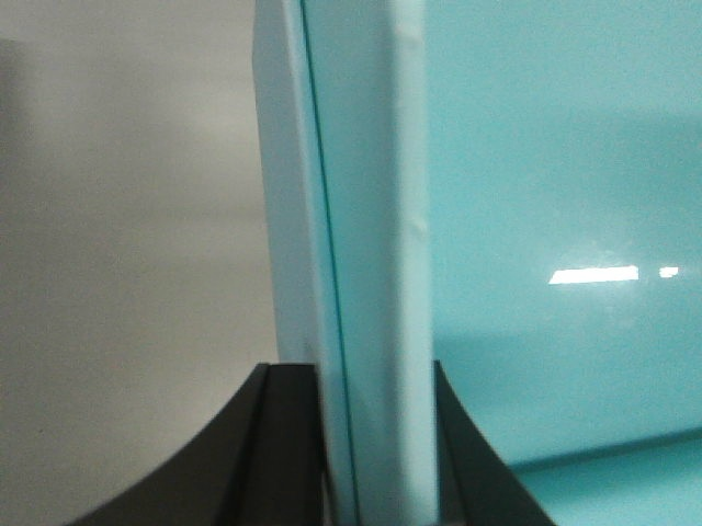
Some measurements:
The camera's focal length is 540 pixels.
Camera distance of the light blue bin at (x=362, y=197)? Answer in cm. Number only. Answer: 7.9
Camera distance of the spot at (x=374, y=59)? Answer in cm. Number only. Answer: 6.9
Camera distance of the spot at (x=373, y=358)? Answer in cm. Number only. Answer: 7.8
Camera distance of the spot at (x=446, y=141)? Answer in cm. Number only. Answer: 15.6
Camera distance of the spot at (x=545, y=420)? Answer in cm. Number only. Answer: 16.8
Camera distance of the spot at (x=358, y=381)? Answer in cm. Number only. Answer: 8.3
